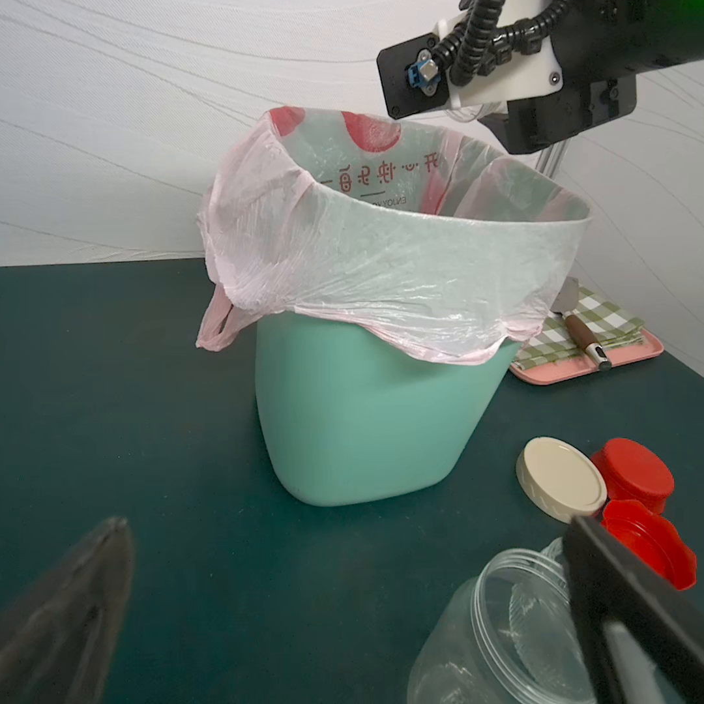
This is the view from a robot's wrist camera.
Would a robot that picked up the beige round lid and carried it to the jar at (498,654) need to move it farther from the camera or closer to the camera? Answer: Closer
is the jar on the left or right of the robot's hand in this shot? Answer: Right
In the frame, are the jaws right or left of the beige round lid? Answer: Left
